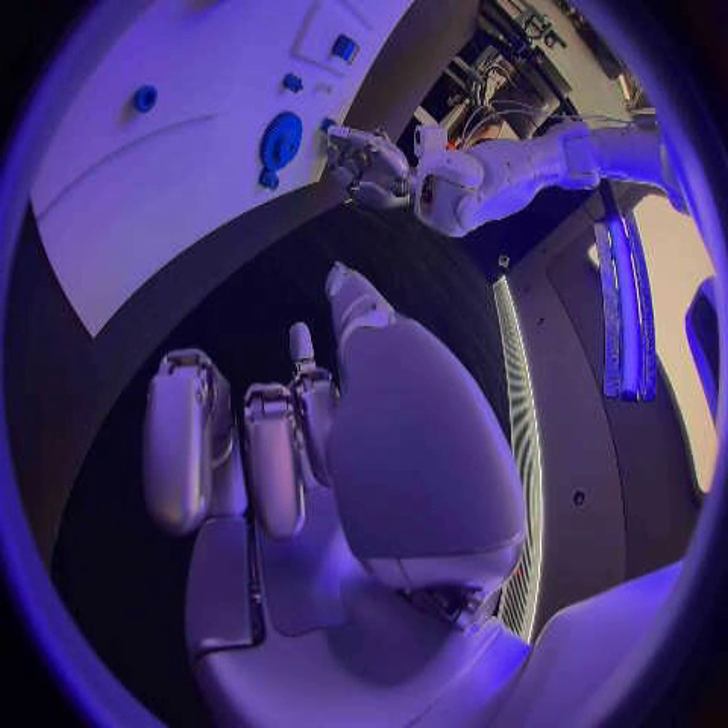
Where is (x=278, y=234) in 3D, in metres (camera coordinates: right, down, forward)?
(-0.159, -0.206, 0.358)

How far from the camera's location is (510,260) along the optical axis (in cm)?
210.2

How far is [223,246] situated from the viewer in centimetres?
23.3

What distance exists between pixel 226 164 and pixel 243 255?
0.165m

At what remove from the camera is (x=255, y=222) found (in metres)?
0.264

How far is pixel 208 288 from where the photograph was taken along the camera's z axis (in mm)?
259

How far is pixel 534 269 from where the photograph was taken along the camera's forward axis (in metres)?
1.718

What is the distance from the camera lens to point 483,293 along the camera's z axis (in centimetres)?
201.2

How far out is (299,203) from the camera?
1.144 feet

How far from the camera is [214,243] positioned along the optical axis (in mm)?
210

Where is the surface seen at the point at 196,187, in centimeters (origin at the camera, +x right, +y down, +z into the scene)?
(-15.3, -13.3, 12.9)

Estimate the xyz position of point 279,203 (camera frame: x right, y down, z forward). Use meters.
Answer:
(-0.132, -0.215, 0.289)

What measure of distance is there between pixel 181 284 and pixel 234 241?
3.72 inches

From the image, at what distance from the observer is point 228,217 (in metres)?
0.201
